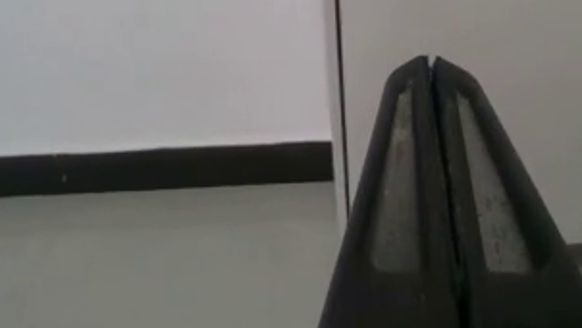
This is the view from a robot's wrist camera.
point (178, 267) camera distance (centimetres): 76.7
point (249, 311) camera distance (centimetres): 72.0
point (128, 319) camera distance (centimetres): 73.3
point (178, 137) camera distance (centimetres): 80.5
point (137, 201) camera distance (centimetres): 83.3
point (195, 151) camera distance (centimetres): 80.2
